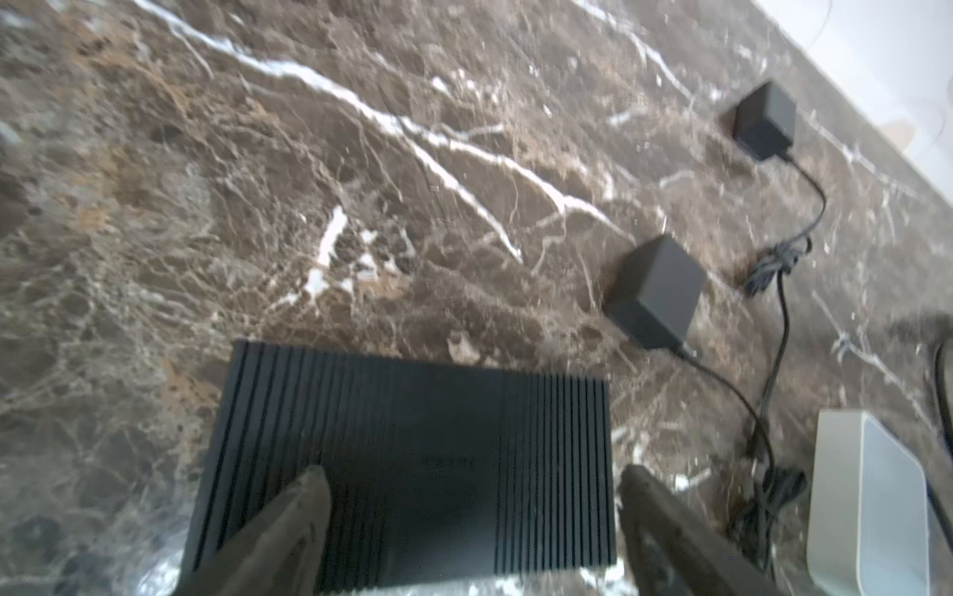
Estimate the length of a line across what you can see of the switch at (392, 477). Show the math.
Real span ≈ 13.8 cm
Endpoints: (206, 457), (612, 501)
Span in pixels = √((612 - 206)² + (501 - 457)²) = 408 px
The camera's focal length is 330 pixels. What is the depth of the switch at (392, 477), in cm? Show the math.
Depth = focal length × real span / span in pixels = 330 × 13.8 / 408 = 11.2 cm
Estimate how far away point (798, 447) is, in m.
0.220
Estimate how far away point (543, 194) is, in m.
0.190
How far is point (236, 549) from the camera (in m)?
0.066
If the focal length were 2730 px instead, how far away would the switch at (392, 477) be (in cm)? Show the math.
Depth = focal length × real span / span in pixels = 2730 × 13.8 / 408 = 92.3 cm
